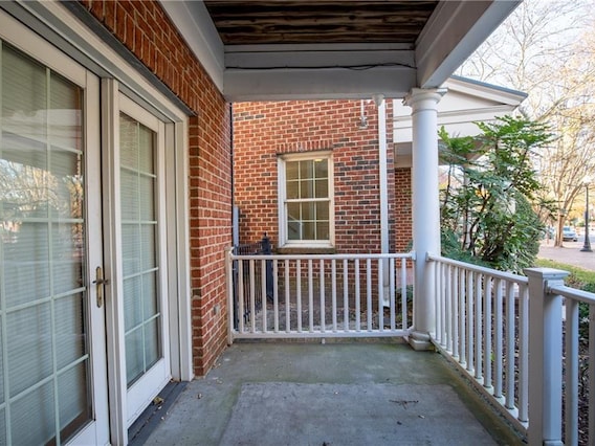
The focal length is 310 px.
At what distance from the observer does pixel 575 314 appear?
1.38 m

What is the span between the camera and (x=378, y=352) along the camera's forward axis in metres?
2.86

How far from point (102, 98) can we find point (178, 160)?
28.4 inches

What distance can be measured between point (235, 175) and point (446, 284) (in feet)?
11.4

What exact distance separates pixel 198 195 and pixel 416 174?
200 cm

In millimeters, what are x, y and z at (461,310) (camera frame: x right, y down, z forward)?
(1244, 663, 2375)

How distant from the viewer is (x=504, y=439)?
170 cm

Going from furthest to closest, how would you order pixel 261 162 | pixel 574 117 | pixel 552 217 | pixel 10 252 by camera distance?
pixel 574 117 > pixel 261 162 > pixel 552 217 > pixel 10 252

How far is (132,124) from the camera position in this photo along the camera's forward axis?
191 centimetres

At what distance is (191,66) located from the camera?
2212mm

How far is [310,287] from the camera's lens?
9.91ft

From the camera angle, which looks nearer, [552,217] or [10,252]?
[10,252]

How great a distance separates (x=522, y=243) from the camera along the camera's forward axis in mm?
3571

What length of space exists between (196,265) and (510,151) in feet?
11.7

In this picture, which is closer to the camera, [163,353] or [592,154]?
[163,353]

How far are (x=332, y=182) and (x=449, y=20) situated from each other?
2.61 meters

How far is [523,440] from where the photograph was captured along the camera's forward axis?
169cm

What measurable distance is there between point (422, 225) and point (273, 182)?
99.2 inches

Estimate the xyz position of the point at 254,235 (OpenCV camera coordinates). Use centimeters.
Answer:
(-68, 19, 495)

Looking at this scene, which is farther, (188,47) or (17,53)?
(188,47)

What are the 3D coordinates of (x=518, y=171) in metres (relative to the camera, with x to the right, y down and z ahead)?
(2.50, -0.59, 3.54)

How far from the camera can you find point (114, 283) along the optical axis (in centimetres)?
159

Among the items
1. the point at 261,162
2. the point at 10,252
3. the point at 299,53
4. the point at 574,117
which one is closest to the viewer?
the point at 10,252
